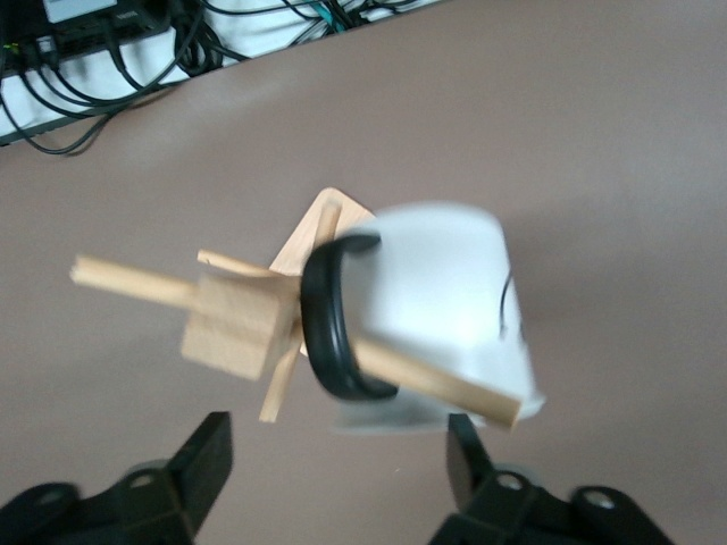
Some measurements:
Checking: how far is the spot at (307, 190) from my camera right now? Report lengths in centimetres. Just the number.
46.8
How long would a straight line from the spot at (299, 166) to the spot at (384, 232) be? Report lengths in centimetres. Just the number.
30.6
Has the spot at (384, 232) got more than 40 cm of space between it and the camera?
No
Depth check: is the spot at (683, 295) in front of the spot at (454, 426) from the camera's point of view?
No
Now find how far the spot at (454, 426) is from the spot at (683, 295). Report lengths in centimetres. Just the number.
42.3
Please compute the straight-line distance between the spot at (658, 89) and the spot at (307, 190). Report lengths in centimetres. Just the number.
37.7
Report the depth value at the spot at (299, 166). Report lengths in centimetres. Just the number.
46.9
